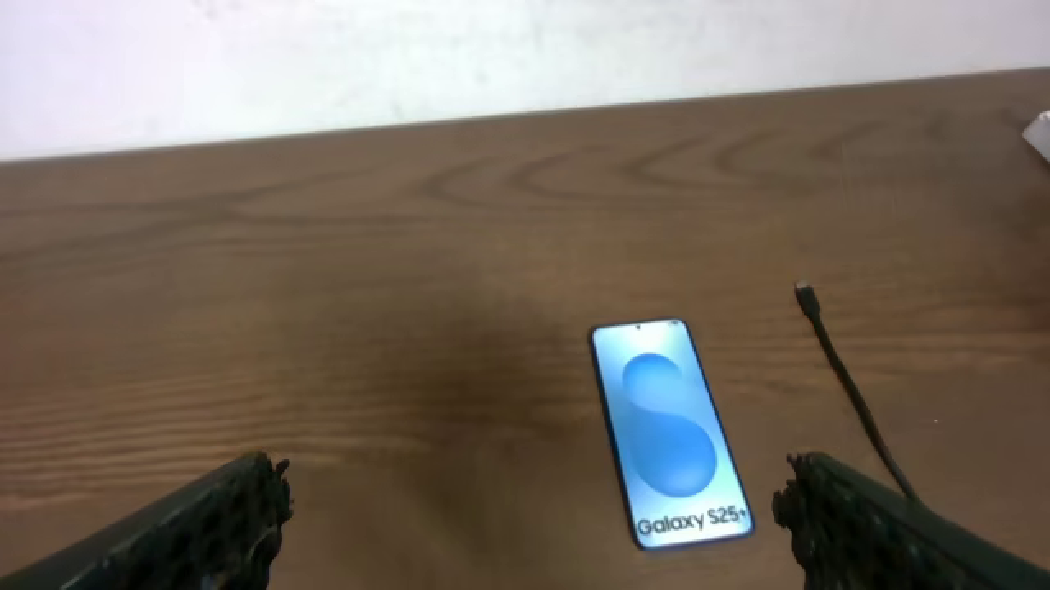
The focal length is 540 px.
width of the phone ... 7.4cm
the phone major axis length ... 15.6cm
